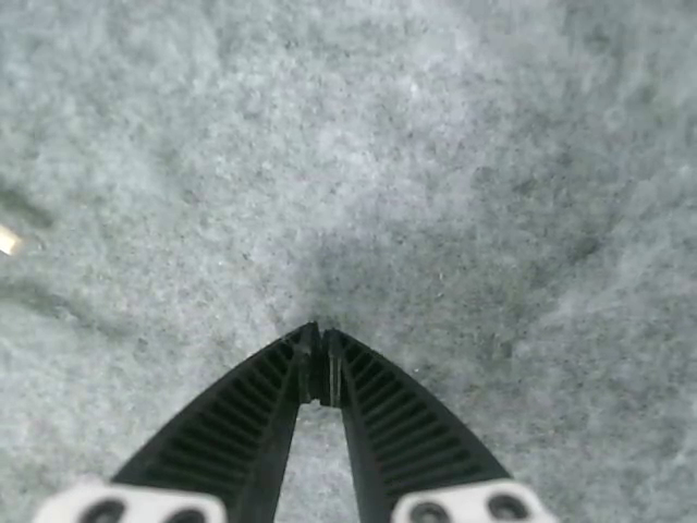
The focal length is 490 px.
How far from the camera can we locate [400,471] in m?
0.08

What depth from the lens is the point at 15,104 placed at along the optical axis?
0.12 meters

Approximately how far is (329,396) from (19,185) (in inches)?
3.69

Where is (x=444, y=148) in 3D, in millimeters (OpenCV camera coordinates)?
(21, -28, 121)

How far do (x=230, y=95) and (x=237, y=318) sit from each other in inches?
2.20

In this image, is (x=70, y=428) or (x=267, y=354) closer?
(x=267, y=354)

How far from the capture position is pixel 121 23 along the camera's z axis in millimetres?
119

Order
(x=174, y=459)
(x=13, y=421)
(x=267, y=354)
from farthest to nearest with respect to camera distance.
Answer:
(x=13, y=421) → (x=267, y=354) → (x=174, y=459)

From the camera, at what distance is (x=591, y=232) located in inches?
4.83

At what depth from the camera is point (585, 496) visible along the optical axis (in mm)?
130

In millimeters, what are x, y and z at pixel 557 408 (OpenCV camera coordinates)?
(51, 38, 128)

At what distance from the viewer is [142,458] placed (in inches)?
3.17

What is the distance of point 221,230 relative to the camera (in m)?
0.12

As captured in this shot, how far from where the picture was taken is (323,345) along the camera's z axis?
0.408 ft

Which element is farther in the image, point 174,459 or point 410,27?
point 410,27

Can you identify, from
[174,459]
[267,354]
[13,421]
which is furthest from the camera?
[13,421]

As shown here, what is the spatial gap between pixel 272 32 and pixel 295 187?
0.123ft

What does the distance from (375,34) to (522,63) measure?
3.6cm

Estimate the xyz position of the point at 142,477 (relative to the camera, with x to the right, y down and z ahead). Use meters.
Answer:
(-0.033, 0.033, 0.076)

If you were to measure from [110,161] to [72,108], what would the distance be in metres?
0.02

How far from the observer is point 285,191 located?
123mm

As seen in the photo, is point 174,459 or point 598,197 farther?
point 598,197
